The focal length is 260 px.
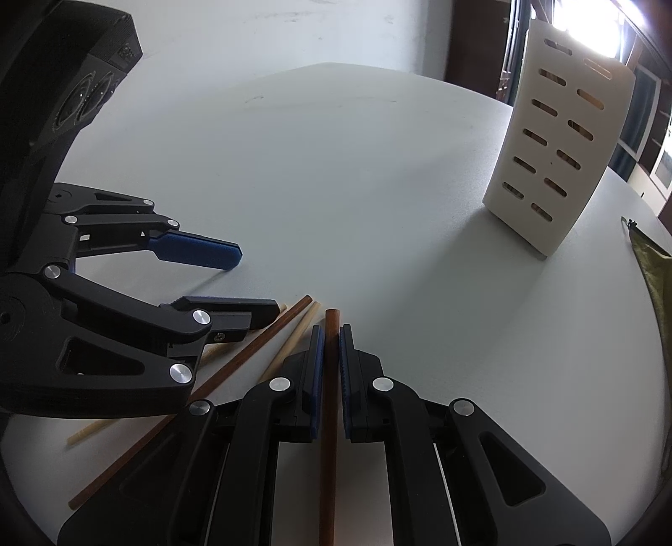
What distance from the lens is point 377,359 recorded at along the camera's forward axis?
92mm

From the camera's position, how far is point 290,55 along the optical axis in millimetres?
623

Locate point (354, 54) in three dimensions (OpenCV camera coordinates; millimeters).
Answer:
(82, -945, 806)

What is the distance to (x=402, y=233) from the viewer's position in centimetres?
16.7

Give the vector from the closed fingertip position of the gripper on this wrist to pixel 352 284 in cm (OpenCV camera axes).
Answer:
(0.8, -3.2, 1.4)

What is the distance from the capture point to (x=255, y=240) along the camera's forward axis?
16.4 centimetres

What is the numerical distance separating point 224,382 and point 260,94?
50.9cm

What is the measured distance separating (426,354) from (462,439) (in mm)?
68

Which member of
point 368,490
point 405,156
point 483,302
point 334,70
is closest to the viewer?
point 368,490

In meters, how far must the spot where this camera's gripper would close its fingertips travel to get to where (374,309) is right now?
0.027

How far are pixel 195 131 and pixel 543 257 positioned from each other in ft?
1.463

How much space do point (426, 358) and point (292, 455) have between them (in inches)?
3.06

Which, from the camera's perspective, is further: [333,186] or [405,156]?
[405,156]

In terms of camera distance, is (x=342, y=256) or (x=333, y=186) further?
(x=333, y=186)

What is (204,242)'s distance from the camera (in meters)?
0.119

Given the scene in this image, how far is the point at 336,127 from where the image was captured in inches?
10.69

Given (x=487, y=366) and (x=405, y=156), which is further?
(x=405, y=156)

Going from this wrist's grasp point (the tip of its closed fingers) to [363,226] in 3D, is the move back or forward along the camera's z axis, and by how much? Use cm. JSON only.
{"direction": "forward", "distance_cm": 4.1}

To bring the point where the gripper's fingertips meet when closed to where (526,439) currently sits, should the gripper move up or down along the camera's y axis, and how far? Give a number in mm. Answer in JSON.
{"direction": "down", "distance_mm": 48}

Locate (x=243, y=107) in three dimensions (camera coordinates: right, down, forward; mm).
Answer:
(-155, -283, 349)

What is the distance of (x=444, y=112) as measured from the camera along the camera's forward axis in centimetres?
33.3

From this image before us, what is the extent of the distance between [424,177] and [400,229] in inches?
3.05

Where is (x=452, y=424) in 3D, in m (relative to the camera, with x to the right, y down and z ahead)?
(0.033, 0.042, 0.059)

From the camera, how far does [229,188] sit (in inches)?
7.89

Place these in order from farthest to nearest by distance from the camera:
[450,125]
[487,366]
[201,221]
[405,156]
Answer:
1. [450,125]
2. [405,156]
3. [201,221]
4. [487,366]

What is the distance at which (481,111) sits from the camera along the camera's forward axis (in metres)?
0.373

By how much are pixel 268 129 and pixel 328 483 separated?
33.9 cm
